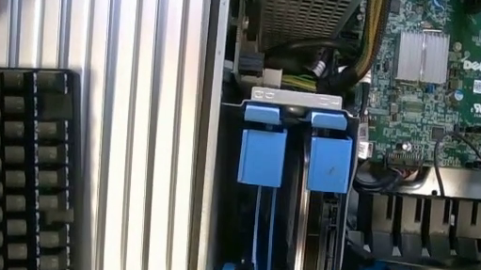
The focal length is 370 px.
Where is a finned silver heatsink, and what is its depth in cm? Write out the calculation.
Position in the image: (423, 50)
Opposite edges: (420, 82), (424, 31)
Span in pixels = √((424 − 420)² + (82 − 31)²) = 51 px
Physical span ≈ 4.4 cm
Depth = focal length × physical span / span in pixels = 370 × 4.4 / 51 = 31.9 cm
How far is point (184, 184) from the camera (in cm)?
33.7
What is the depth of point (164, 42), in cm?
33.0
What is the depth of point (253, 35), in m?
0.21
